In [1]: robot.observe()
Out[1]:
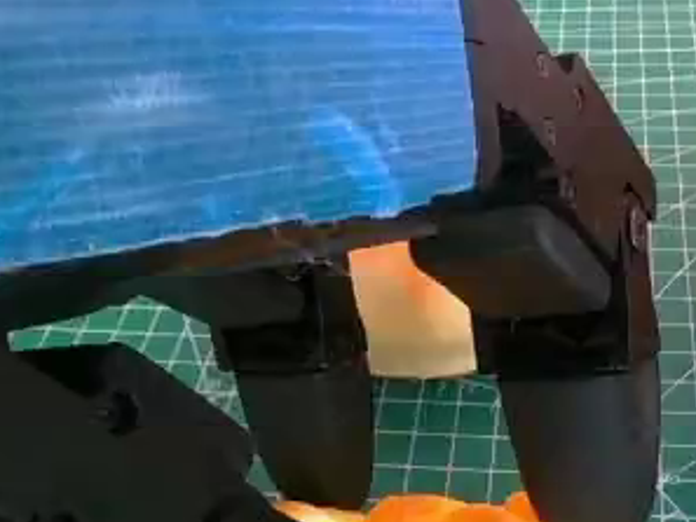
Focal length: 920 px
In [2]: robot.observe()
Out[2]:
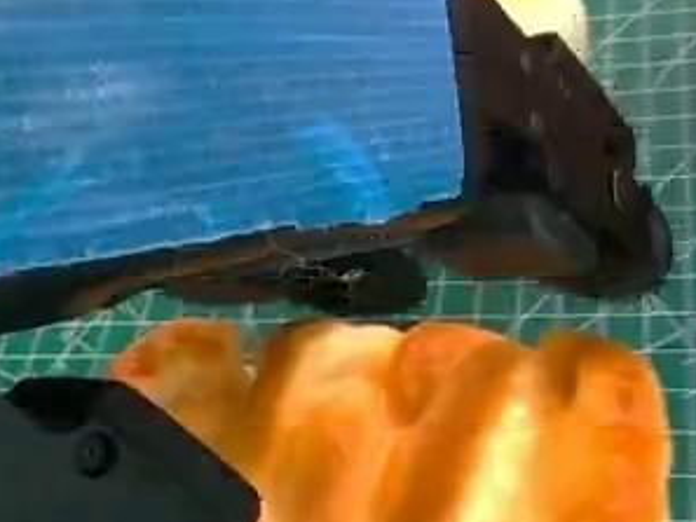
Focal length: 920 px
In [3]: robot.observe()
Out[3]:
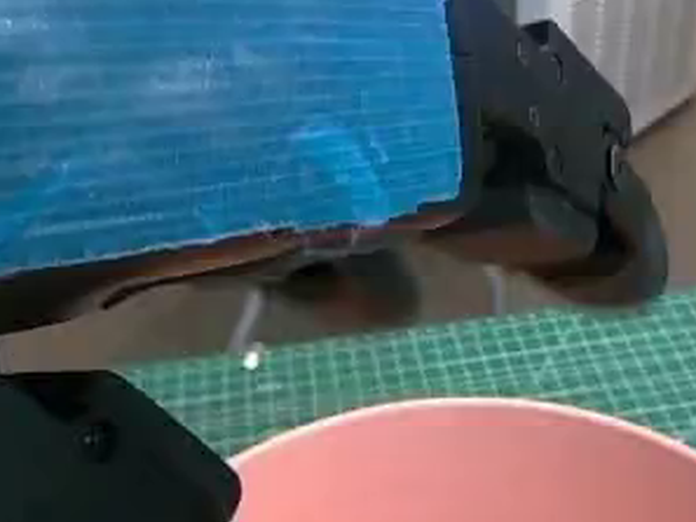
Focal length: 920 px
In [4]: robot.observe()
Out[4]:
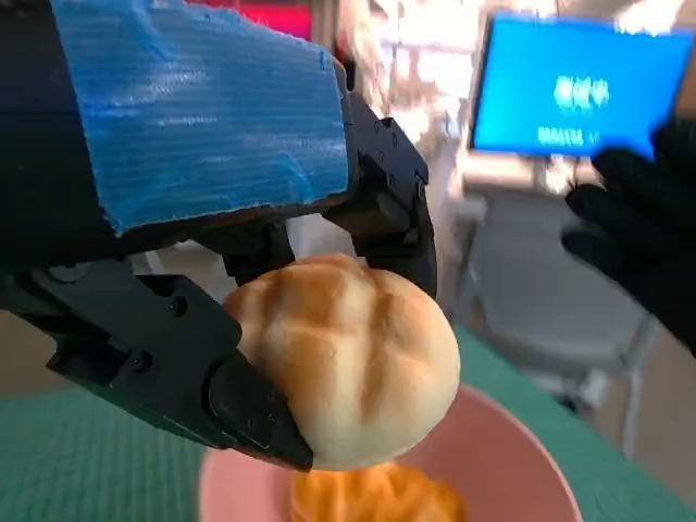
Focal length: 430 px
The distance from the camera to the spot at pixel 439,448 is 11.8 inches.
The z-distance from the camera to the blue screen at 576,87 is 51.4 inches.
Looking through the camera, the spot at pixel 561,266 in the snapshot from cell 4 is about 39.4 inches away.
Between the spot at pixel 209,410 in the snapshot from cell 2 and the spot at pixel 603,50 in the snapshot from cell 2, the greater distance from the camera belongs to the spot at pixel 603,50 in the snapshot from cell 2.
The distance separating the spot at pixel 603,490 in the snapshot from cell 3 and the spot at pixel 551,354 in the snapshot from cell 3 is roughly 6.7 inches.
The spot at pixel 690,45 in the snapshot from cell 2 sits 9.5 inches from the camera.
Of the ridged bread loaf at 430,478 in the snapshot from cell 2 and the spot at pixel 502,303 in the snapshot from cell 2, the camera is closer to the ridged bread loaf at 430,478 in the snapshot from cell 2.
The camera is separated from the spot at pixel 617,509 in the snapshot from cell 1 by 5.4 inches.
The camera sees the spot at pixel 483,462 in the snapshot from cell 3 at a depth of 10.4 inches.
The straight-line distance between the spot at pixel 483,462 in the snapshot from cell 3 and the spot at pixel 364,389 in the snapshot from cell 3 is 6.1 inches.
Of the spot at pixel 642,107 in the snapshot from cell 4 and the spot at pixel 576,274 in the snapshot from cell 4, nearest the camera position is the spot at pixel 576,274 in the snapshot from cell 4.
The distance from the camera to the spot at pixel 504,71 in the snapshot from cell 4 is 49.9 inches.
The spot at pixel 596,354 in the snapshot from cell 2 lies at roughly 6.1 inches from the camera.
